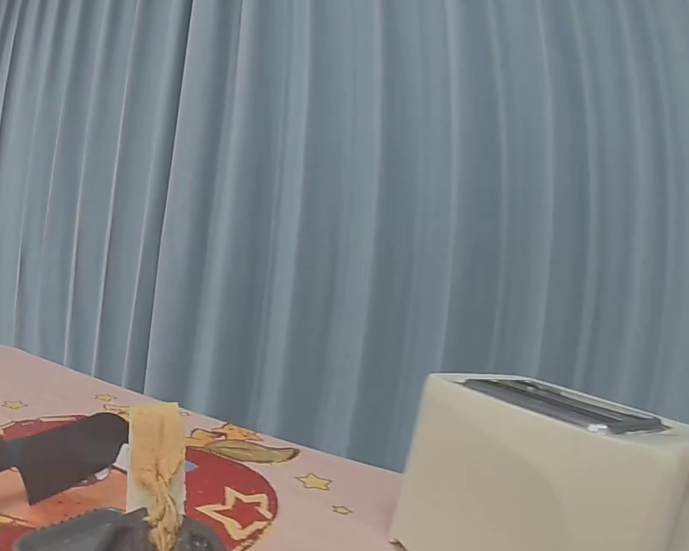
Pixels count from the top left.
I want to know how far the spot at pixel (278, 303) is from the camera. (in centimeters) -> 116.0 centimeters.
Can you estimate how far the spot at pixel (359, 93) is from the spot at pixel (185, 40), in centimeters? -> 64.7 centimeters.
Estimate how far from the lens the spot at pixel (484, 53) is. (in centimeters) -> 104.6 centimeters.
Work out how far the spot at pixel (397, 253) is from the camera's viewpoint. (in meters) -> 1.078 meters.
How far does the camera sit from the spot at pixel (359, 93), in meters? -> 1.128 meters.
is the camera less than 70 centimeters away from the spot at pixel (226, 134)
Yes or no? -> No.
